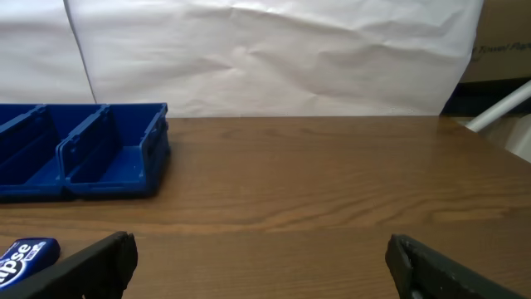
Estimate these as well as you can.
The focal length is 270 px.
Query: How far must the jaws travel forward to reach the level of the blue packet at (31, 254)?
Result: 4.1 inches
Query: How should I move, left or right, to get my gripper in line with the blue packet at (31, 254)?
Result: left
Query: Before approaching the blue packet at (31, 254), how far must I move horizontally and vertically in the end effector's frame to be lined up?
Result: 8.9 inches to the left, then 5.3 inches down
